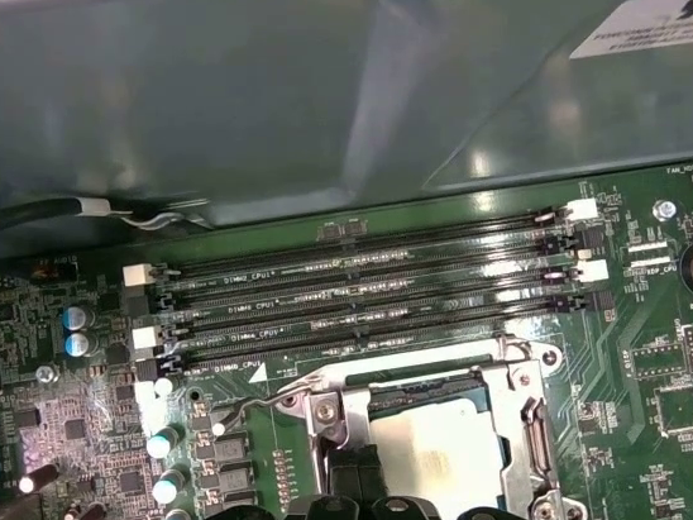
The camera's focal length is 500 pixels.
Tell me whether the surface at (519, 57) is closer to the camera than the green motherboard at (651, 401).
Yes
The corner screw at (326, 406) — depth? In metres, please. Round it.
0.17 metres
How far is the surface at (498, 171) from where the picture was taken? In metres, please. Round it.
0.16 metres
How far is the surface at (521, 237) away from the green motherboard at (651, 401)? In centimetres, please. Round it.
8 centimetres
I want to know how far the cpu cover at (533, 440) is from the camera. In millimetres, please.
174 millimetres
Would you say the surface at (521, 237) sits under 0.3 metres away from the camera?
Yes
